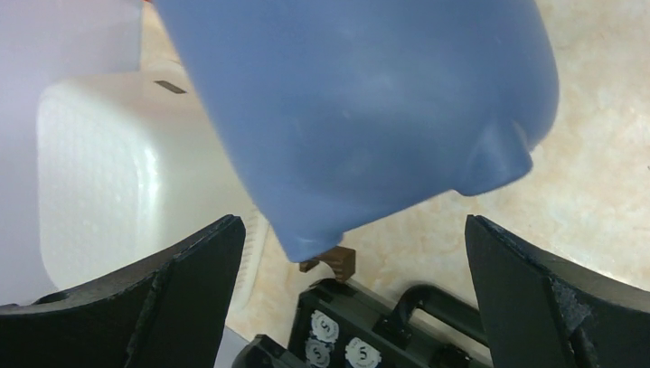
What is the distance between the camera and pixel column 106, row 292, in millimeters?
about 79 mm
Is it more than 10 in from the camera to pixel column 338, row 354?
yep
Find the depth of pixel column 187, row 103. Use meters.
about 0.459 m
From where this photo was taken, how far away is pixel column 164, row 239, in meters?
about 0.418 m
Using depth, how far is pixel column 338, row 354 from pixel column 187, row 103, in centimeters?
about 33.0 cm
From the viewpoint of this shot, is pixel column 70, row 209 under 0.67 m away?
yep
